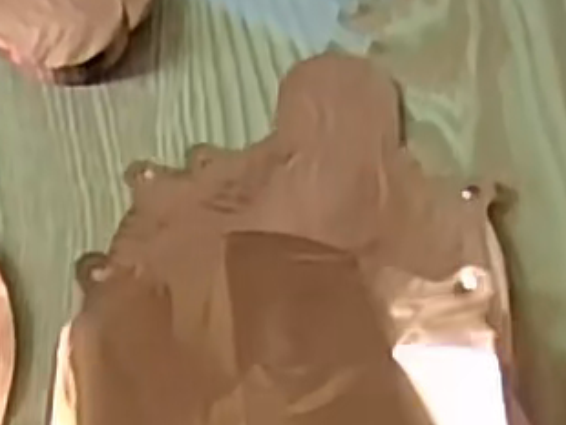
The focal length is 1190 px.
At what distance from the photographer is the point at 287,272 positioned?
362mm

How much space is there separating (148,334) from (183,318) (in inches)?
0.45

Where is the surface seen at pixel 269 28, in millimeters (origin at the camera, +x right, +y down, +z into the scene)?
(-5, -67, 437)

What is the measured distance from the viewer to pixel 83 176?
0.394 m

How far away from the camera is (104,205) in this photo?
0.387 m

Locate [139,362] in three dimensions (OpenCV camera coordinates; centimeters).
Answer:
(-4.2, 4.3, 34.3)

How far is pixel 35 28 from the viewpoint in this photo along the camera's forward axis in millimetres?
416

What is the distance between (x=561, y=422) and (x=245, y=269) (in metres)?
0.104

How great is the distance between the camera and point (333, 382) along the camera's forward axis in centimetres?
34.8

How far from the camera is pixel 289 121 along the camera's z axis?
412mm

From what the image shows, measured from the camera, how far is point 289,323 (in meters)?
0.356

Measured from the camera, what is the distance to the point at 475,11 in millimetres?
450

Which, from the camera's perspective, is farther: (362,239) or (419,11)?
(419,11)

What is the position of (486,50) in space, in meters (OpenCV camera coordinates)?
(0.074, -0.059, 0.439)

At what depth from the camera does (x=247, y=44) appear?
0.432 m

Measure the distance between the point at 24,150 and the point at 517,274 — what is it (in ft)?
0.549

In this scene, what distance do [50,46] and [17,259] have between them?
82 mm

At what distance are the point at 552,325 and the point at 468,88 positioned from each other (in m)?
0.100

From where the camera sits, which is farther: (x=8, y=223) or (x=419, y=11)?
(x=419, y=11)

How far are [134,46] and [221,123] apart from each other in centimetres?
4.7
